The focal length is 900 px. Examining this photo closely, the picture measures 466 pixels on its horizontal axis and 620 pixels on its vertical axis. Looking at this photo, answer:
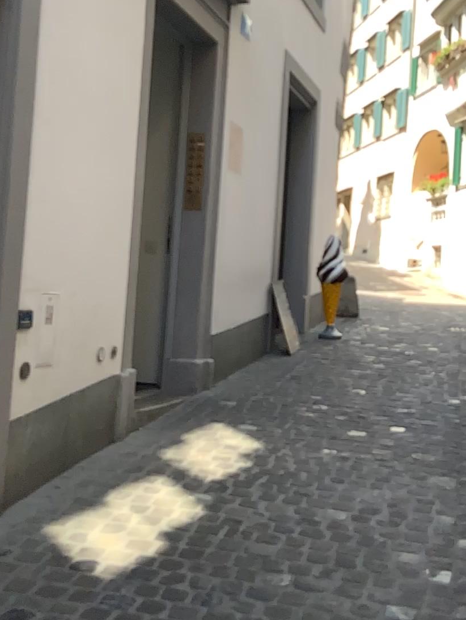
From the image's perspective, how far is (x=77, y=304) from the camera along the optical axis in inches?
163

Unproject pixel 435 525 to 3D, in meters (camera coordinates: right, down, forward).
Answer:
(0.79, 0.84, 3.58)

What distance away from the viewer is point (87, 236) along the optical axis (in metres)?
4.19

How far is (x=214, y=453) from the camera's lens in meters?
4.42

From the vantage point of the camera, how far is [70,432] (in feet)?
13.5

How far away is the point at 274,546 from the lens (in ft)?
10.9

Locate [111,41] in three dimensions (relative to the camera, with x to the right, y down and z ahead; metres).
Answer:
(-0.58, -1.29, 4.29)

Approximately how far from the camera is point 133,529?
3417mm

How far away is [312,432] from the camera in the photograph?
4863mm

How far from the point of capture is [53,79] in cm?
367

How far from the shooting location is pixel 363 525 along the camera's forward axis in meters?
3.56
